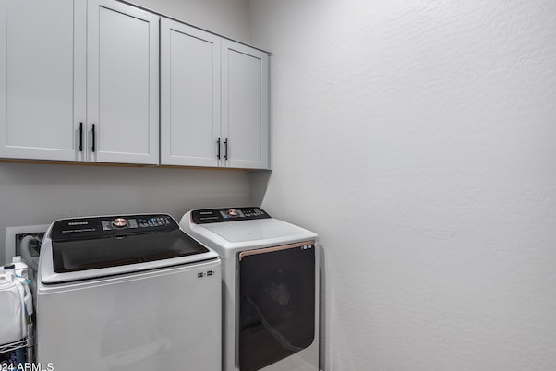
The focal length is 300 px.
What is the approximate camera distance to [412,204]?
150cm

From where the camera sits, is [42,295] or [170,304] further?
[170,304]

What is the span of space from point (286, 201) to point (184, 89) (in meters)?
1.02

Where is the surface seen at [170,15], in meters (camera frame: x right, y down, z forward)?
(-0.76, -1.21, 2.16)

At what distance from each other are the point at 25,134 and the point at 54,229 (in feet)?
1.55

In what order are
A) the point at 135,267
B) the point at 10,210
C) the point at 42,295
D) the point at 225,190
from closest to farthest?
1. the point at 42,295
2. the point at 135,267
3. the point at 10,210
4. the point at 225,190

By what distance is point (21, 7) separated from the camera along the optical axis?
140 cm

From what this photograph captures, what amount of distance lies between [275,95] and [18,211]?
1.74 meters

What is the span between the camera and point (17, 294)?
1086mm

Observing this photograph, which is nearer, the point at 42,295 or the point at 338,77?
the point at 42,295

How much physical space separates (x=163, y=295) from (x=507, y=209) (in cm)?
147

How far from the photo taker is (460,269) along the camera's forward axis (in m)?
1.33

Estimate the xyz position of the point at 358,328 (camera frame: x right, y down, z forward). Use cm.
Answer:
(47, 83, 175)

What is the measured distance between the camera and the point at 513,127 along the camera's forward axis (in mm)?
1174

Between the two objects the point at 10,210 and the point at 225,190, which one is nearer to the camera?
the point at 10,210

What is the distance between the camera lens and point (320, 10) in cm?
193

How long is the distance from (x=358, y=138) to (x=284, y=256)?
802 mm

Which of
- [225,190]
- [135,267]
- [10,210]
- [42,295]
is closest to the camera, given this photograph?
[42,295]

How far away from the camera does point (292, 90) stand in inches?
84.7

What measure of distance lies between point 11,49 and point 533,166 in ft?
7.36

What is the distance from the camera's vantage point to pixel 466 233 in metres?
1.31

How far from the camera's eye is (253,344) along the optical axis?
159 cm

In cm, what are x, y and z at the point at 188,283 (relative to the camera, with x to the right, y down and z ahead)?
(-41, 45, 138)
